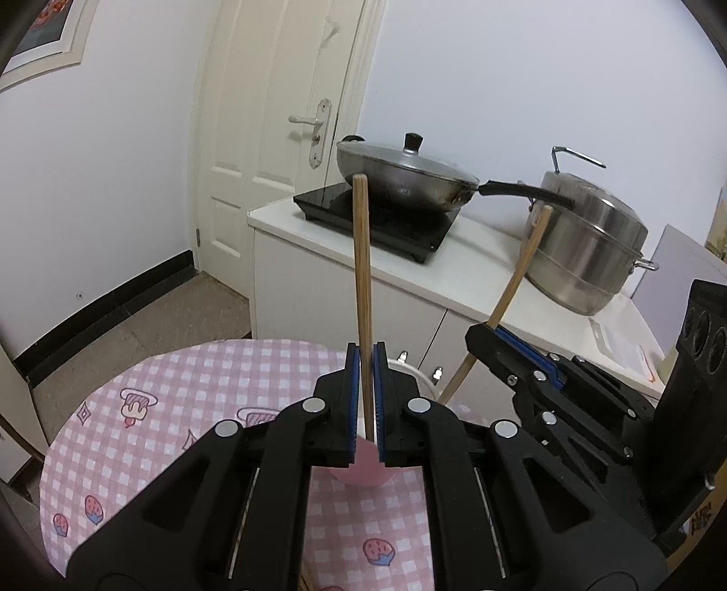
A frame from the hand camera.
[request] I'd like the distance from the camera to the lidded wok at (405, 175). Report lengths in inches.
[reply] That's 18.1 in.
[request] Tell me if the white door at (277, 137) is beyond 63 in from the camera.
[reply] no
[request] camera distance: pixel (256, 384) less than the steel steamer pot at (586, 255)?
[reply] yes
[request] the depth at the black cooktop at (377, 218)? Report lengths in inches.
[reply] The black cooktop at (377, 218) sits about 19.5 in away.
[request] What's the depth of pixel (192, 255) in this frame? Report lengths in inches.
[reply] Approximately 59.8 in.
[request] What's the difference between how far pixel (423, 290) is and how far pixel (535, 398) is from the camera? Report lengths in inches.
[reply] by 12.4 in
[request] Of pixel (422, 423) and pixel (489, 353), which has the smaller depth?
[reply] Pixel (422, 423).
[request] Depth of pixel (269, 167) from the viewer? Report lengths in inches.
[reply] Approximately 40.5 in.
